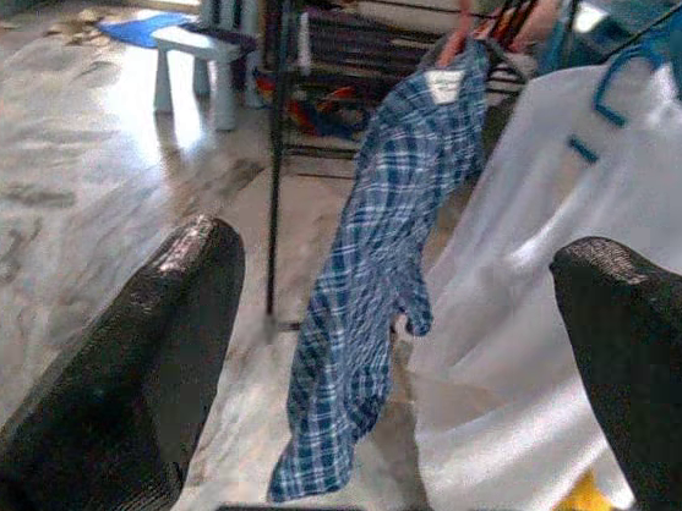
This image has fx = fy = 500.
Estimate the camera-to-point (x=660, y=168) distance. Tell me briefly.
42.4 centimeters, roughly.
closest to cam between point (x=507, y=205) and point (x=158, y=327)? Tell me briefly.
Point (x=158, y=327) is in front.
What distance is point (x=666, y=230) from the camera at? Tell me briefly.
42.6 centimeters, roughly.
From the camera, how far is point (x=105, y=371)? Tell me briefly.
It's 5.9 centimeters away.
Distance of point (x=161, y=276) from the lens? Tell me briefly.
Looks like 7.4 centimeters.
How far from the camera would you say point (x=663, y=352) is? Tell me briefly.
I'd estimate 7.0 centimeters.
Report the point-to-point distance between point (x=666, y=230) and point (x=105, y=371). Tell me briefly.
~48.4 centimeters
